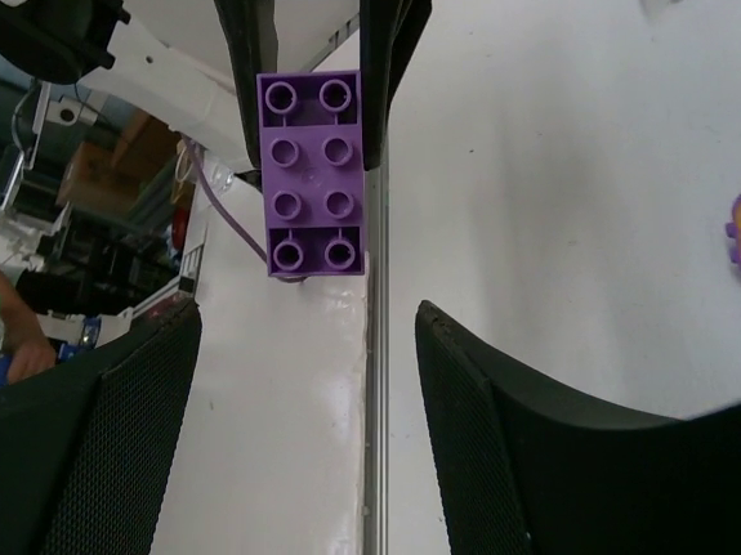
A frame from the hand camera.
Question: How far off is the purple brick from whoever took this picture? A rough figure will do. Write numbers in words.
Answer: Six inches.

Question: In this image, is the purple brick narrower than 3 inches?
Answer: Yes.

